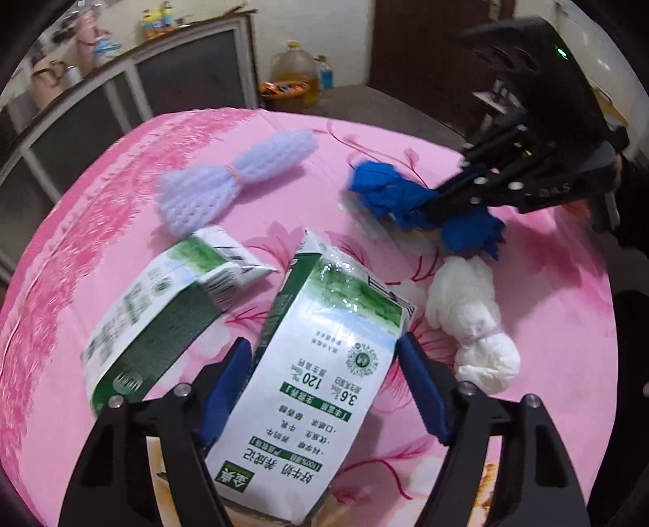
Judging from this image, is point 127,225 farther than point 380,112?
No

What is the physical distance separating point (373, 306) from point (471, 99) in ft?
5.580

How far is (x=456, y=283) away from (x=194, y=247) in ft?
0.561

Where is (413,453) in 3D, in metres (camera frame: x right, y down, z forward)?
(0.052, 0.104, 0.112)

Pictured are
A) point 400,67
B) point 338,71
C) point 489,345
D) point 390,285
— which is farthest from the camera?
point 338,71

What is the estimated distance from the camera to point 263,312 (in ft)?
0.508

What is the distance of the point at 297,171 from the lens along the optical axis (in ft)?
0.730

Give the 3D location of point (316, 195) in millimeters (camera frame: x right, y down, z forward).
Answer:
(-7, -69, 207)

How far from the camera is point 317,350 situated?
0.344 ft

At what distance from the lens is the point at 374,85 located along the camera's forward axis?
1.639 metres

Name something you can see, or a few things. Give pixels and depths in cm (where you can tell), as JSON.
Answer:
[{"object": "pink tablecloth", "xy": [122, 227], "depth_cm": 19.1}, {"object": "oil jug", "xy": [294, 67], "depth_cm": 115.2}, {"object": "pale lilac foam net", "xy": [231, 178]}, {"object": "white tied bag", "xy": [471, 320], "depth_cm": 11.6}, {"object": "green-and-white milk carton", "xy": [325, 365], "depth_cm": 10.2}, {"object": "orange basket", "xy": [284, 93], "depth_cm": 98.4}]

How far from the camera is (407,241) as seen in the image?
0.609ft

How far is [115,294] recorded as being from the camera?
0.156 m

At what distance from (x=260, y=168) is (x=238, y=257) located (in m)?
0.091

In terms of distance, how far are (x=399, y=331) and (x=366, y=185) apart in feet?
0.371

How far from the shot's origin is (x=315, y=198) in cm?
20.5

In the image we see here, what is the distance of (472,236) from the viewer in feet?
0.505

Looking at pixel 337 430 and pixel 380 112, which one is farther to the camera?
pixel 380 112
